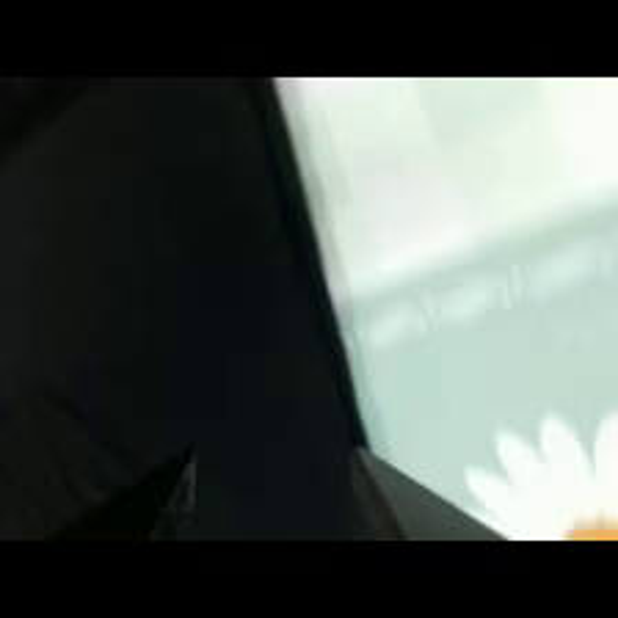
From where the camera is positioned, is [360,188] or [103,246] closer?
[360,188]

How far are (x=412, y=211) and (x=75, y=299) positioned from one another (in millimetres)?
236

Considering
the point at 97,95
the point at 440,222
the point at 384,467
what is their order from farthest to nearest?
1. the point at 97,95
2. the point at 440,222
3. the point at 384,467

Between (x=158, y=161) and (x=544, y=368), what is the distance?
21.4cm

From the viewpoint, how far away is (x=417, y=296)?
260 mm

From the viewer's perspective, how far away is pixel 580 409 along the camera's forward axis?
0.23m

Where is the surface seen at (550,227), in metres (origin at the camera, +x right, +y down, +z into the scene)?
(0.099, -0.041, 0.223)

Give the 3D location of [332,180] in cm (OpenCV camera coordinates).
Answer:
(2.8, -7.0, 27.2)

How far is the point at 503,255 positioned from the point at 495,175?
2.9cm

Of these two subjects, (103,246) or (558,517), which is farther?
(103,246)

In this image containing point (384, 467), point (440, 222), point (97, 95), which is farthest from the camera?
point (97, 95)

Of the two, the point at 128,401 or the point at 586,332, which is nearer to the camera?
the point at 586,332

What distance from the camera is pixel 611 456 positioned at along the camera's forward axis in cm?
22.3

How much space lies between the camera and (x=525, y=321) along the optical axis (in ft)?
0.77

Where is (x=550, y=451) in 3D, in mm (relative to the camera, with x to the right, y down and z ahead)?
(105, 40, 237)

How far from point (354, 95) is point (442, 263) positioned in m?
0.08

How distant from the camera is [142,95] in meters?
0.33

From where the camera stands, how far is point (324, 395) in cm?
30.1

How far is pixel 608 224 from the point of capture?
0.21 meters

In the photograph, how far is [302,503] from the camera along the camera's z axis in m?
0.33

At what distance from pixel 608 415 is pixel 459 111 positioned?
0.12 metres

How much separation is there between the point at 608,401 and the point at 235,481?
0.20 metres

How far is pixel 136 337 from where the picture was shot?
37.7cm
